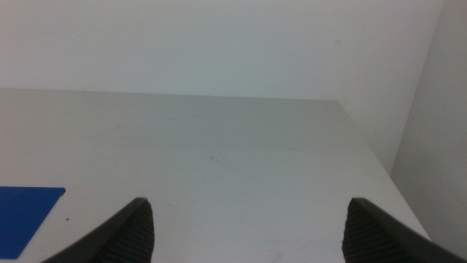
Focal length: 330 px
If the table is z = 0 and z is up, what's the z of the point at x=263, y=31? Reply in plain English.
Relative to the table, the height of the point at x=263, y=31 is 4.9 inches.

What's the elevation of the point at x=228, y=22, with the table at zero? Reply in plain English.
Relative to the table, the height of the point at x=228, y=22 is 5.5 inches.

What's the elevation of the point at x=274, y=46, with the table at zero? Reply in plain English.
Measured up from the table, the point at x=274, y=46 is at 4.0 inches.

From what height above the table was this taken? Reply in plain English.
The lens's height over the table is 9.3 inches.

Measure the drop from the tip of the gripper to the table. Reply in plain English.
The fingertips are 6.0 inches off the table.

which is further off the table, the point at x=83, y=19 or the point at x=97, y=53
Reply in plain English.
The one that's higher is the point at x=83, y=19.

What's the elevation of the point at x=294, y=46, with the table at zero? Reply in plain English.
Measured up from the table, the point at x=294, y=46 is at 4.0 inches.

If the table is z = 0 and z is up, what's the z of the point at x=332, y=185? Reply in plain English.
Relative to the table, the height of the point at x=332, y=185 is 0.0 inches.

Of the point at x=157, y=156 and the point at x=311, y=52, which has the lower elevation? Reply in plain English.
Of the point at x=157, y=156 and the point at x=311, y=52, the point at x=157, y=156 is lower.

